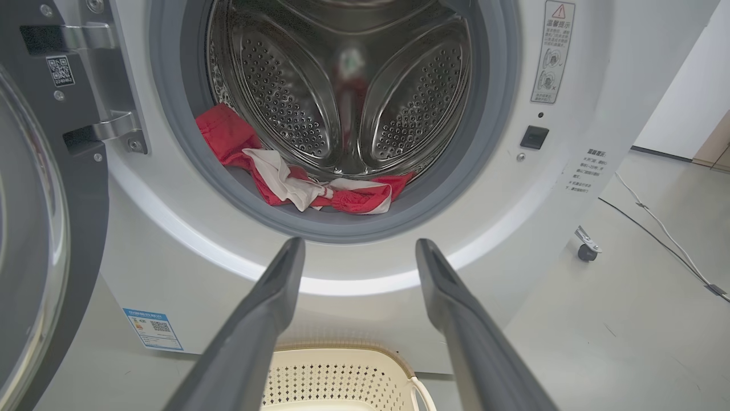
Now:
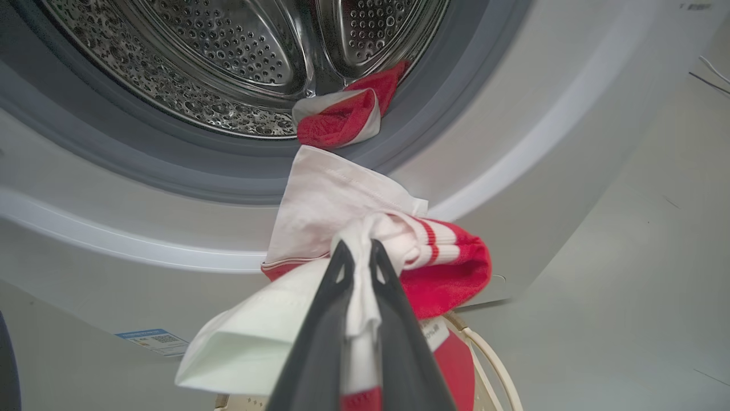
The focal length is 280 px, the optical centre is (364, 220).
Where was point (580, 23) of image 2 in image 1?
[491, 178]
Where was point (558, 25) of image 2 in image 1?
[479, 176]
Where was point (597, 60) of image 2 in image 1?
[499, 200]
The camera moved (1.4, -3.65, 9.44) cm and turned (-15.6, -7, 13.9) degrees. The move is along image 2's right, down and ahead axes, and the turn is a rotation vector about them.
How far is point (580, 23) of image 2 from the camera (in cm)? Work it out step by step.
Same point in image 1: (491, 178)
Lens distortion: too large to triangulate
Estimated depth ≈ 16.8 cm
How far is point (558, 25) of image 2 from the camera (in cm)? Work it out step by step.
Same point in image 1: (479, 176)
Lens distortion: too large to triangulate
Estimated depth ≈ 17.1 cm
